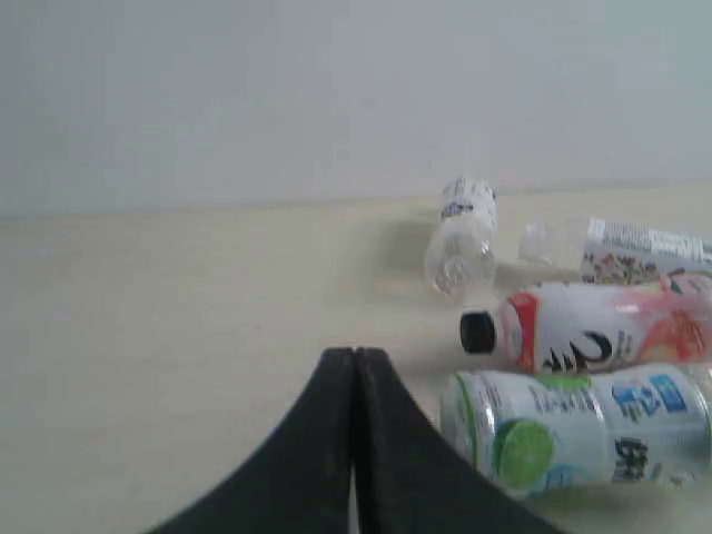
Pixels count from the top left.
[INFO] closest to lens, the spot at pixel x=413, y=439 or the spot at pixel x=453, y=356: spot at pixel x=413, y=439
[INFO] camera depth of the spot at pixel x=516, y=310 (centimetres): 39.9
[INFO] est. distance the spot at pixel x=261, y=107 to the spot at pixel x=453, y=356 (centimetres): 35.0
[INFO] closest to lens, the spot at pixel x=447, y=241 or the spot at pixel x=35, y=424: spot at pixel x=35, y=424
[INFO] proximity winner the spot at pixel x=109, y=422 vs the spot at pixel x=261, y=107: spot at pixel x=109, y=422
